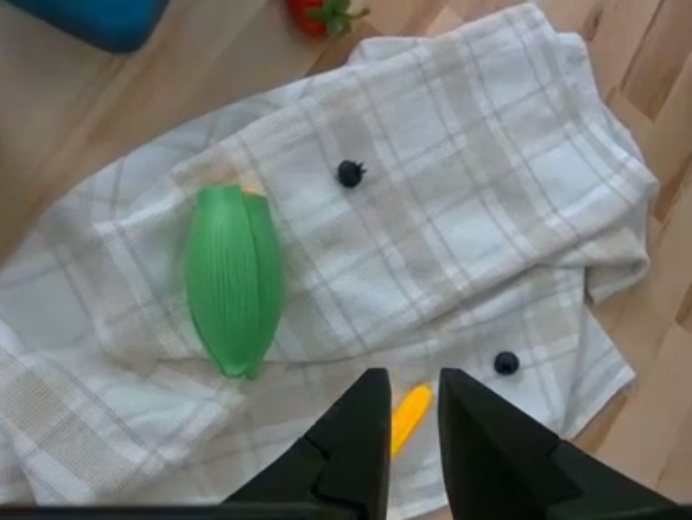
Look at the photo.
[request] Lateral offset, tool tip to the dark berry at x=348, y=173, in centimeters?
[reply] 2.4 centimeters left
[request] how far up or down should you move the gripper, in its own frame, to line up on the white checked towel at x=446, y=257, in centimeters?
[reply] 3.1 centimeters down
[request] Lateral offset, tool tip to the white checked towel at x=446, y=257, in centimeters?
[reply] 3.3 centimeters right
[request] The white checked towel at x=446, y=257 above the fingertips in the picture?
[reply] yes
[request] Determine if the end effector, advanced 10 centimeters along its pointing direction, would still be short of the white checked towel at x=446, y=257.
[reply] yes
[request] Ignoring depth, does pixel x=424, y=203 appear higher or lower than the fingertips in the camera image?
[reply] higher
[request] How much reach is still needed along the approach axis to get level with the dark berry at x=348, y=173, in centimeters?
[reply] about 20.9 centimeters
